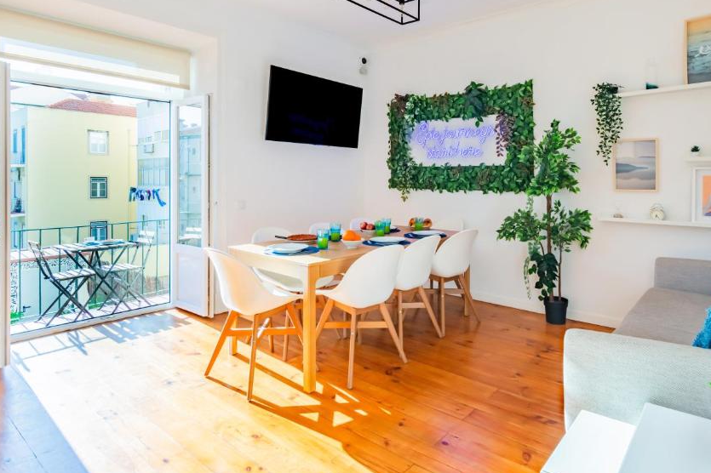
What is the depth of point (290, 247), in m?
3.102
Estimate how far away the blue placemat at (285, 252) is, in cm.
305.5
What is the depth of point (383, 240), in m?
3.535
